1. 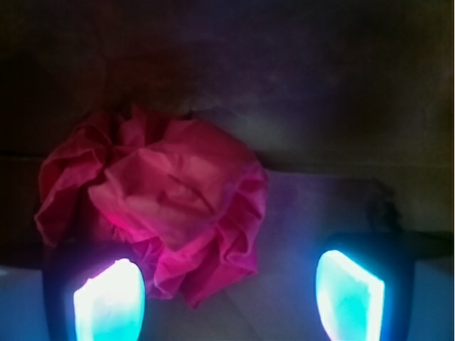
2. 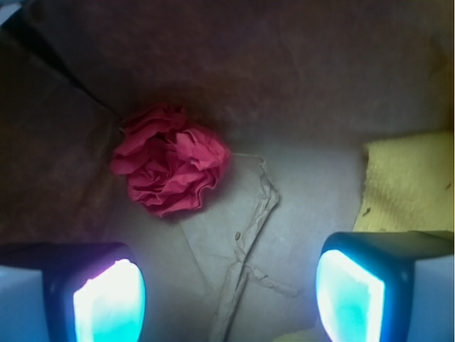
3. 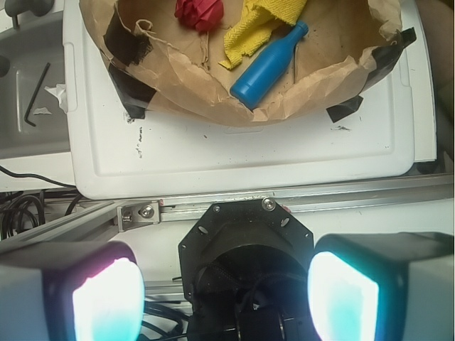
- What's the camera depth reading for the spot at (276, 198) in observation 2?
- Around 12.6 cm
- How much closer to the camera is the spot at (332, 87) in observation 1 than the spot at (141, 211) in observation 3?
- 20.1 cm
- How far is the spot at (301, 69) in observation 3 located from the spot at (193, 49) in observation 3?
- Around 12.9 cm
